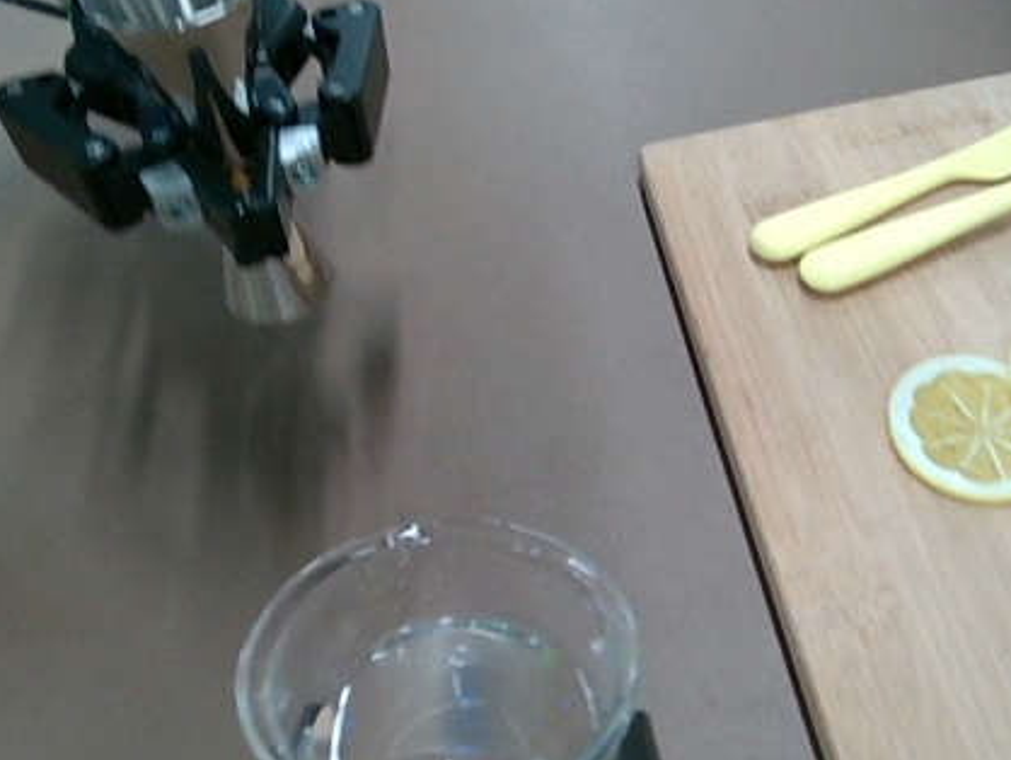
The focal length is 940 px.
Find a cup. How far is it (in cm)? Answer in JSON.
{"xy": [436, 688], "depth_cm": 16.5}
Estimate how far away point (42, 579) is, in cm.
35.6
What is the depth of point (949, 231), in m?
0.36
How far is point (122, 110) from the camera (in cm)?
27.4
